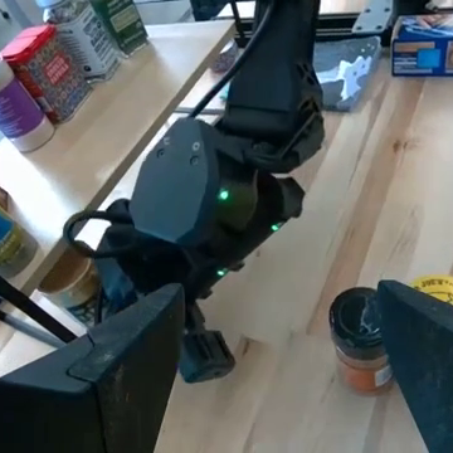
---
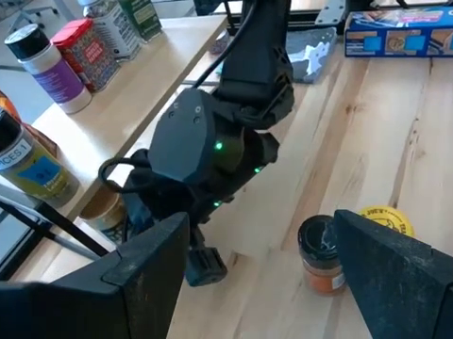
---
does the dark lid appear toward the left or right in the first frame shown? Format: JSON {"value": "right"}
